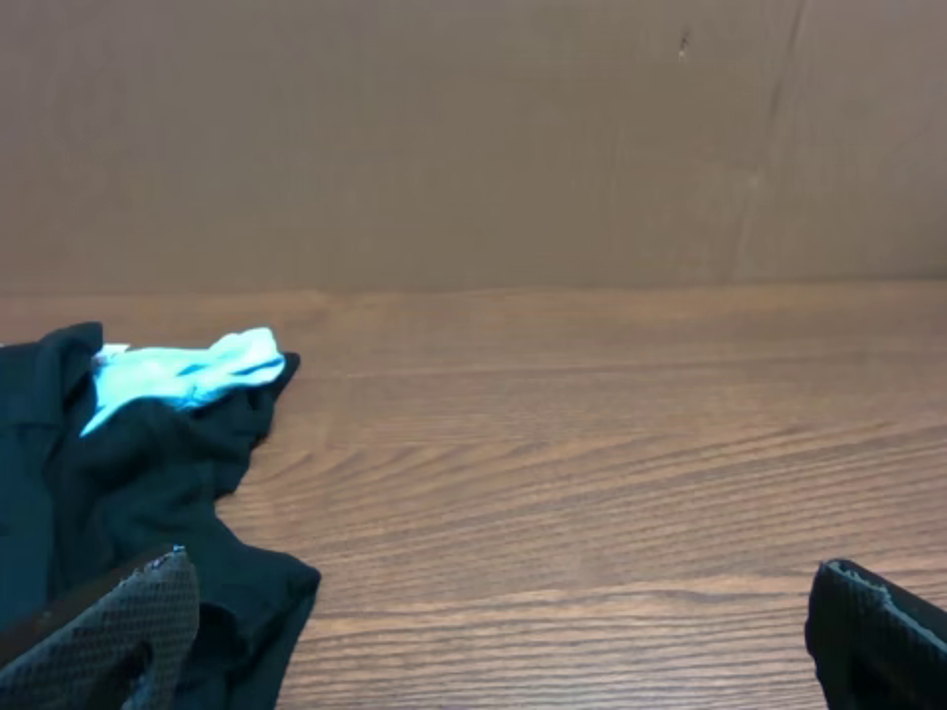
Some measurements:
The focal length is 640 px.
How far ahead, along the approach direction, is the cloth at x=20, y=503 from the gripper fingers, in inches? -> 5.5
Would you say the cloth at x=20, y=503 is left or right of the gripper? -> left
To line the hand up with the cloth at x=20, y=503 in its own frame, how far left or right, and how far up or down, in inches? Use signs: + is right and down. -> -8.0, 3.9
